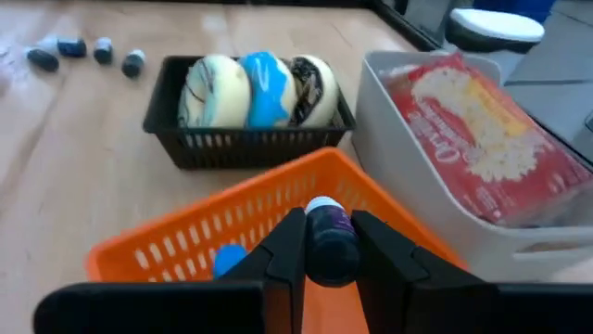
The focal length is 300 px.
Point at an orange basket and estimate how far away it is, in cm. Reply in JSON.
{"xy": [163, 251], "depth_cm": 15.2}
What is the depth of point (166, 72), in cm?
25.3
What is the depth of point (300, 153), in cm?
24.3
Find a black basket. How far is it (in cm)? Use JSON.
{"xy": [205, 147], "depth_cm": 21.8}
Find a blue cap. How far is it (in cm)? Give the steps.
Pixel: (232, 253)
Endpoints: (214, 267), (241, 246)
Apparent span = √((241 - 214)² + (267 - 246)²) = 34 px
Physical span ≈ 1.4 cm
Distance from the camera = focal length × physical span / apparent span = 300 × 1.4 / 34 = 12.4 cm
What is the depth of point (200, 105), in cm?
24.3
